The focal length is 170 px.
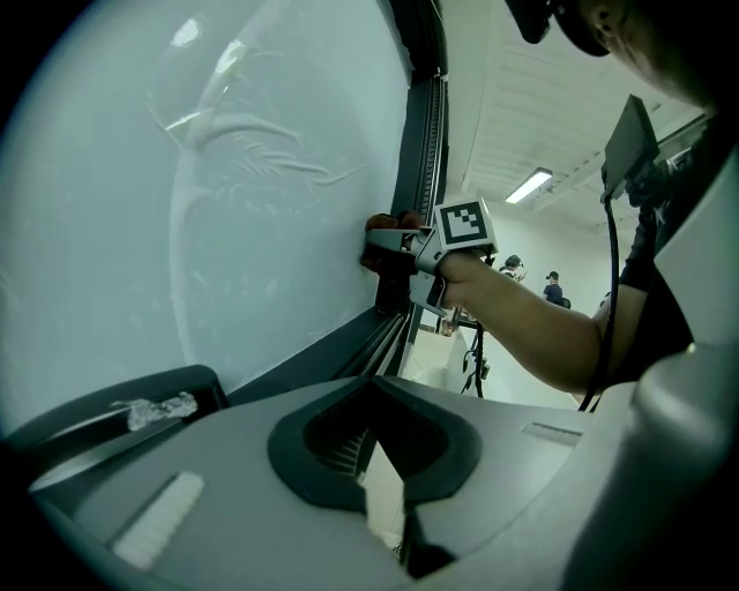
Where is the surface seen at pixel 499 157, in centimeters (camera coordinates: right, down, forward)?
(195.2, -206.8, 187.9)

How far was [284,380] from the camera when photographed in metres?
0.148

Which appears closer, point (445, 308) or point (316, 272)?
point (316, 272)

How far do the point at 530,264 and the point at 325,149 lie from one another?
4453 mm

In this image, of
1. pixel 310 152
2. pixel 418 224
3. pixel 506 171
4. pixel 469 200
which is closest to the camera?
pixel 310 152

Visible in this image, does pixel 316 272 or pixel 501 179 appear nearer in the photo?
pixel 316 272

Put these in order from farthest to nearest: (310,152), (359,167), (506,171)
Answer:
(506,171) → (359,167) → (310,152)

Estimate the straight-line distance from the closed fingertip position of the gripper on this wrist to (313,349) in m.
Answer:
0.130

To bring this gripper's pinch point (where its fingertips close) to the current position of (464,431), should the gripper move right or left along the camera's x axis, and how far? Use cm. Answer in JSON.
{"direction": "right", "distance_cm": 2.7}

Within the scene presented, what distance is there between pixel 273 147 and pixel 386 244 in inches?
7.66

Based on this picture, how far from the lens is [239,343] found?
11.9 centimetres

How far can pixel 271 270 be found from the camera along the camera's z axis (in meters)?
0.138

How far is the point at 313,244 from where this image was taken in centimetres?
18.2

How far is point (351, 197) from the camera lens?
0.752 feet

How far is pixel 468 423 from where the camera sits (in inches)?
2.15

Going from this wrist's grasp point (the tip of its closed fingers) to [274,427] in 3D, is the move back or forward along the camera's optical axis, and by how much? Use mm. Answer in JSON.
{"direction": "back", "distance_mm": 57}

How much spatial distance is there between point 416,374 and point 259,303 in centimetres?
206.1

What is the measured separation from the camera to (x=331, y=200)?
0.190 m

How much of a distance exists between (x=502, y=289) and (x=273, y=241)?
0.821 feet

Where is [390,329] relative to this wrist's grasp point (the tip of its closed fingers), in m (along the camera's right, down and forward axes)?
(0.032, 0.018, 0.226)

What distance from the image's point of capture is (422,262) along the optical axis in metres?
0.224

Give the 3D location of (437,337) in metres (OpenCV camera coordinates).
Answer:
(1.210, 0.809, 3.016)

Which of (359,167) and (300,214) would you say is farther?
(359,167)

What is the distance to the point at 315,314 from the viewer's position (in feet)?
0.707

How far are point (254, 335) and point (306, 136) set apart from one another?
188 millimetres

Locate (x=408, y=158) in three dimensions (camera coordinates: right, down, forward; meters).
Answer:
(0.093, -0.335, 0.365)

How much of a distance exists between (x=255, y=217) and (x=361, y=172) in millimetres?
193
